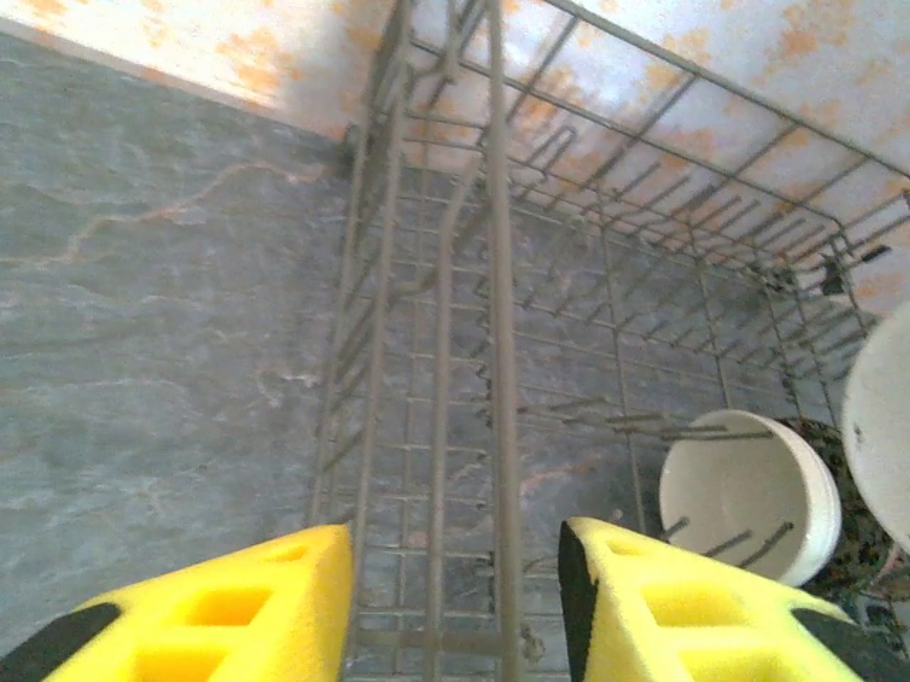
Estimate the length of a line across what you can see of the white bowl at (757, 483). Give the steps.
Real span ≈ 12.0 cm
Edge pixels: (666, 462), (839, 523)
Apparent span = sqrt((839 - 666)^2 + (523 - 462)^2) = 183 px
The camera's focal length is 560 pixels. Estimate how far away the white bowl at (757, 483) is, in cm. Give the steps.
Distance = focal length * real span / apparent span = 560 * 12.0 / 183 = 36.7 cm
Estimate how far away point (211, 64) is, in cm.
41.4
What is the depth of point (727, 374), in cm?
53.2
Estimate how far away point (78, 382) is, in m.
0.306
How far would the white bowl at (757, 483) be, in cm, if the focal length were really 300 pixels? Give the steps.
Distance = focal length * real span / apparent span = 300 * 12.0 / 183 = 19.7 cm
